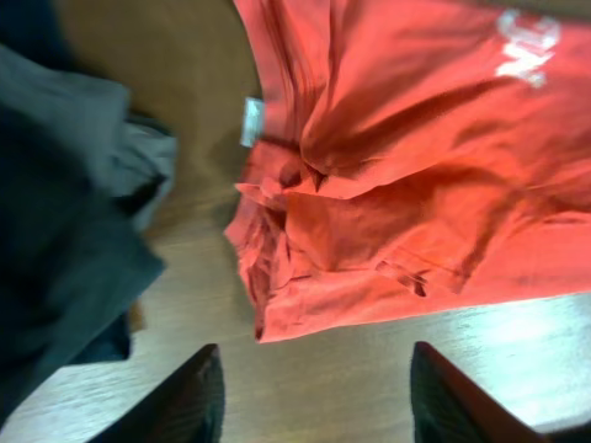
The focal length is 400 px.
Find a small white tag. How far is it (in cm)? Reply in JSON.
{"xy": [254, 105], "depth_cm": 28.5}
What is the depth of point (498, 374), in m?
0.40
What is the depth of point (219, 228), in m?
0.31
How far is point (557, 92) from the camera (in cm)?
29.7
